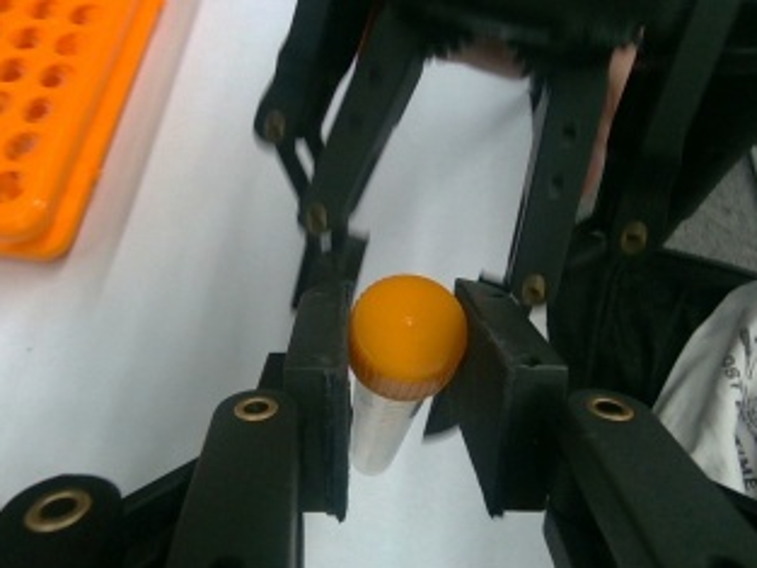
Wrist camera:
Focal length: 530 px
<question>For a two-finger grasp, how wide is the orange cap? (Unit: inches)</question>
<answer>0.8 inches</answer>
